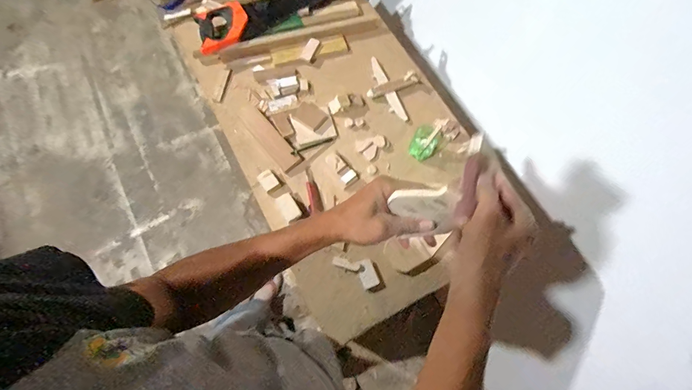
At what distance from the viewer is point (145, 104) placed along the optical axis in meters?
1.755

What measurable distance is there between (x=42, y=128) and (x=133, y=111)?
0.420 metres

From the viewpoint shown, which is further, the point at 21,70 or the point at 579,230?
the point at 21,70

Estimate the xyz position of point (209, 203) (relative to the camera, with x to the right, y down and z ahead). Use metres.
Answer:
(-0.659, 0.040, 1.636)

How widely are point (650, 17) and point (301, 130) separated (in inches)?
35.76

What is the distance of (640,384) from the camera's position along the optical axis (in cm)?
98.0

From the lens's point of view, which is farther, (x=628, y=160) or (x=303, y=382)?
(x=628, y=160)

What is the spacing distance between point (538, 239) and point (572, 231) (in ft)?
0.314

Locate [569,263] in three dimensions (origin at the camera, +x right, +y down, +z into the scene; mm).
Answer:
(668, 205, 1017)

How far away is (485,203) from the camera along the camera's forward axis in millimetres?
341

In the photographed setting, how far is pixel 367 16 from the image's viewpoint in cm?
95.1

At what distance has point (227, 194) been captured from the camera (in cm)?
164.8

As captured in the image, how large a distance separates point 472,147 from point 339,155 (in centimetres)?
42.3

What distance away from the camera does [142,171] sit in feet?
5.419

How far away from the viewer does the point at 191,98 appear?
1772 millimetres

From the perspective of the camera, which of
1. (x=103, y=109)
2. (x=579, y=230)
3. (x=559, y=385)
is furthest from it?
(x=103, y=109)

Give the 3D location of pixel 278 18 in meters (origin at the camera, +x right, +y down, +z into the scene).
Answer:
(-0.183, -0.480, 0.924)

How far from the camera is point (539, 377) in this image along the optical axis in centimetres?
111.6

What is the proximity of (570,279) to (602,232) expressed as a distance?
0.170 metres

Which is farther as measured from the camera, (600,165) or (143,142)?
(143,142)

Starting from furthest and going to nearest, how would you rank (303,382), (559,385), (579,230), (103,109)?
(103,109) → (559,385) → (579,230) → (303,382)

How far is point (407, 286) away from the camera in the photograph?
0.709 m

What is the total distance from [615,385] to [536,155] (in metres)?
0.734
